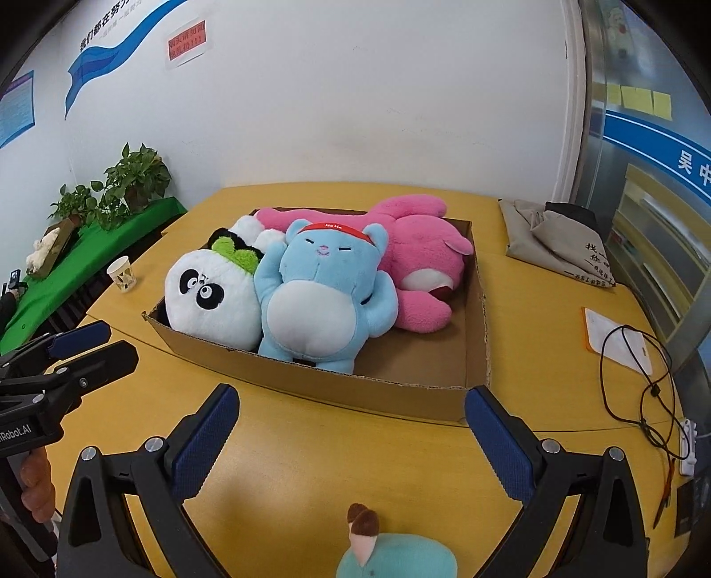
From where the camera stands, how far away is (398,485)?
227 mm

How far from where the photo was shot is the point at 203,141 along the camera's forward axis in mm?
852

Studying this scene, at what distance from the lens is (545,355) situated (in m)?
0.320

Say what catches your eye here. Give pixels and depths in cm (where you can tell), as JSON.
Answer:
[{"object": "grey cloth bag", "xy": [560, 240], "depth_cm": 47.1}, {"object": "pink plush", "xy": [418, 254], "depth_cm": 35.9}, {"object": "cardboard box", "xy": [347, 383], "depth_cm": 25.0}, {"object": "red headband", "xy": [337, 227], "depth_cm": 30.5}, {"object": "teal plush", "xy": [391, 558]}, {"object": "paper cup", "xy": [121, 274], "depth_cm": 47.0}]

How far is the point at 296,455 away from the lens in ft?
0.841

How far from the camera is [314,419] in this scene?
11.36 inches

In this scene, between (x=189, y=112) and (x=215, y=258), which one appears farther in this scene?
(x=189, y=112)

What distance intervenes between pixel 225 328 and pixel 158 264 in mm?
469

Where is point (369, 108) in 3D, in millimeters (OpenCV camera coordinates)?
(54, -601, 683)

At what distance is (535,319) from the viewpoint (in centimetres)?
37.2

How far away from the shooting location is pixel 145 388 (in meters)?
0.314

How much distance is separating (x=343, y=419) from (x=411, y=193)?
704mm

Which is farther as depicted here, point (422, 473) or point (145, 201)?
point (145, 201)

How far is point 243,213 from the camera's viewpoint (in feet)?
2.417

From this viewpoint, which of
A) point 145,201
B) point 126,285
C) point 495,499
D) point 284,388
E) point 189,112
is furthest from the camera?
point 145,201

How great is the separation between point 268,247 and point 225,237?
0.069m

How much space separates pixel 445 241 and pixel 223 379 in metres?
0.353

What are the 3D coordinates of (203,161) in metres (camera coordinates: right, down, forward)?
(-0.626, -0.605, 0.920)
